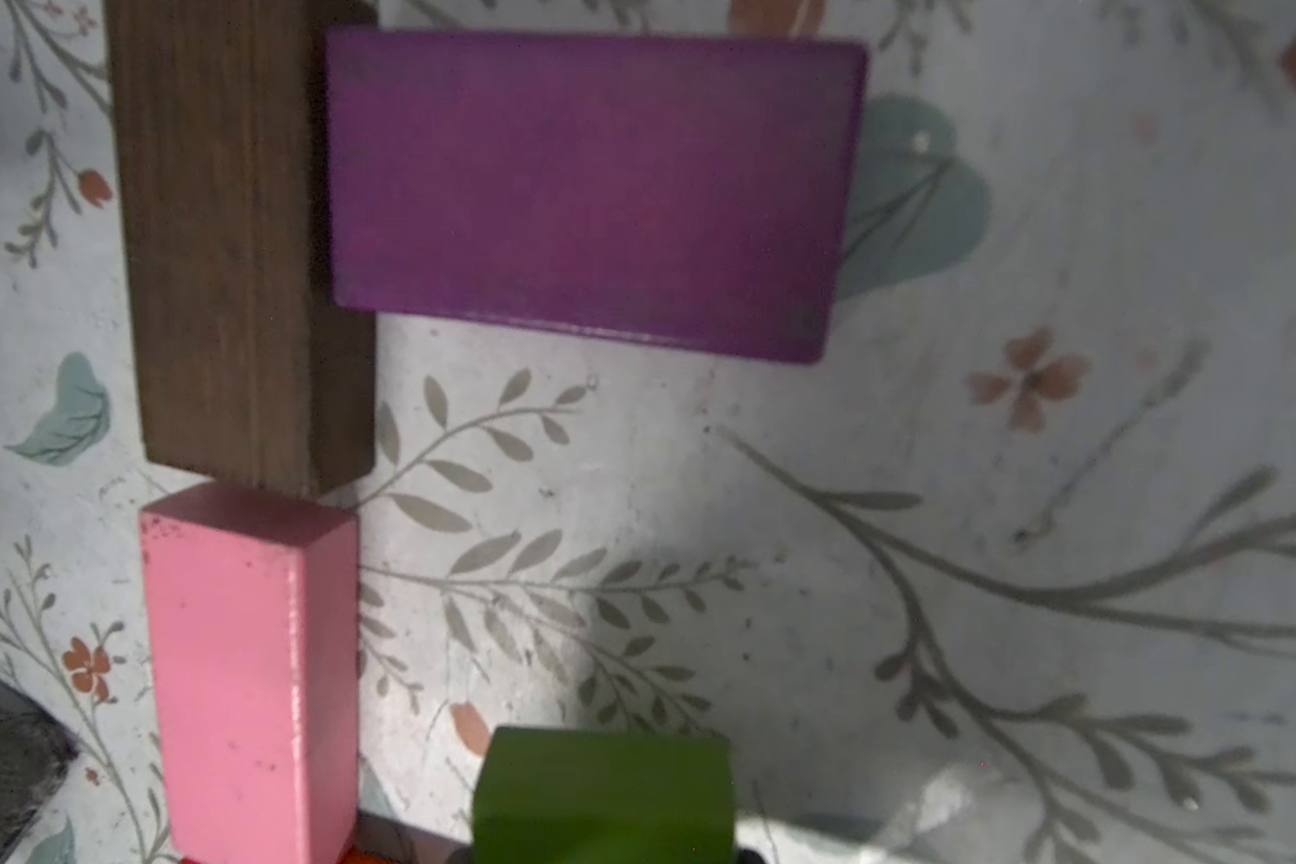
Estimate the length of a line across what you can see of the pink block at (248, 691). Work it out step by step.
Physical span ~ 3.1 cm
Edge pixels: (155, 691), (358, 692)
Span in pixels = sqrt((358 - 155)**2 + (692 - 691)**2) = 203 px
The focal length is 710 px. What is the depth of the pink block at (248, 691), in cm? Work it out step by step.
Distance from the camera = focal length * physical span / span in pixels = 710 * 3.1 / 203 = 10.8 cm
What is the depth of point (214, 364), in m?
0.095
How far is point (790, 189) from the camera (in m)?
0.070
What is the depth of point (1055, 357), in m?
0.080
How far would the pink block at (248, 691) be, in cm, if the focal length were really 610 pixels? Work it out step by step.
Distance from the camera = focal length * physical span / span in pixels = 610 * 3.1 / 203 = 9.3 cm
